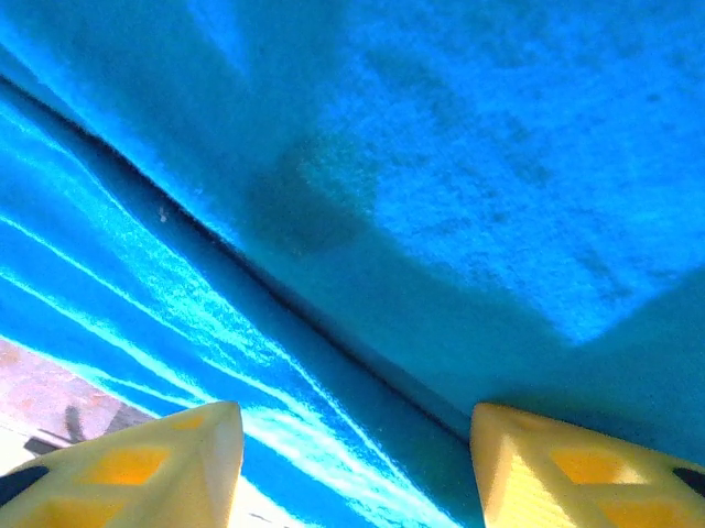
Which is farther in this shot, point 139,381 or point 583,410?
point 139,381

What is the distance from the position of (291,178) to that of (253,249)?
2.1 cm

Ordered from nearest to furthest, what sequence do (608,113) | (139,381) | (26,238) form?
(608,113)
(26,238)
(139,381)

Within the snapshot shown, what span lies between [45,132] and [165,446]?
6.5cm

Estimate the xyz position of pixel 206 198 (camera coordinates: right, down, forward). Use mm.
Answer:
(-29, -12, 81)

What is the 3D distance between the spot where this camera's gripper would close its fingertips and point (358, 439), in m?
0.017

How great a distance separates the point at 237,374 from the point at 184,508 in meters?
0.056

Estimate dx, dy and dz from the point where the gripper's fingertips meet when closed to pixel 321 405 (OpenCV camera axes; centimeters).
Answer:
(-0.9, 0.1, 1.4)

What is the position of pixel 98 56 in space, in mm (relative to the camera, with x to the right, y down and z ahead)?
(-43, -34, 70)

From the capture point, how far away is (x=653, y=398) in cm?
7.2

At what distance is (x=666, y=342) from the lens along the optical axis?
65mm

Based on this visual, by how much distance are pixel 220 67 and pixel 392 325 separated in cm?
5.4

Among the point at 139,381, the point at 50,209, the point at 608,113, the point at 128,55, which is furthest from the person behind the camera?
the point at 139,381

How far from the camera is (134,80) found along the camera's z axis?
7.2 cm

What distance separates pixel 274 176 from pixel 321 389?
0.156ft

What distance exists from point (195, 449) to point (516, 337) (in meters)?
0.057

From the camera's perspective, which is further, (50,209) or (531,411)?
(50,209)

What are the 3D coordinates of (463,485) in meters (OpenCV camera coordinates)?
(0.024, 0.051, 0.097)

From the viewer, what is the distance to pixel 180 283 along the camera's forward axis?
0.102m

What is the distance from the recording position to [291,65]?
0.059 metres

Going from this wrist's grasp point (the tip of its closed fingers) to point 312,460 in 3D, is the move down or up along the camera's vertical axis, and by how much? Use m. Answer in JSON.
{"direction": "down", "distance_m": 0.030}

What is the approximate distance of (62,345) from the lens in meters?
0.160

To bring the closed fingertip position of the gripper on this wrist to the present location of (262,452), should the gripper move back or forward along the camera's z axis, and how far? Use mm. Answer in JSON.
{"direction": "forward", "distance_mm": 62}

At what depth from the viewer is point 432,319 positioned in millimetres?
80

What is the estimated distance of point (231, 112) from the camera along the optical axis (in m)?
0.068

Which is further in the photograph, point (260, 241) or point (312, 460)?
point (312, 460)

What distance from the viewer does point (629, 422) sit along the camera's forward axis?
78 millimetres
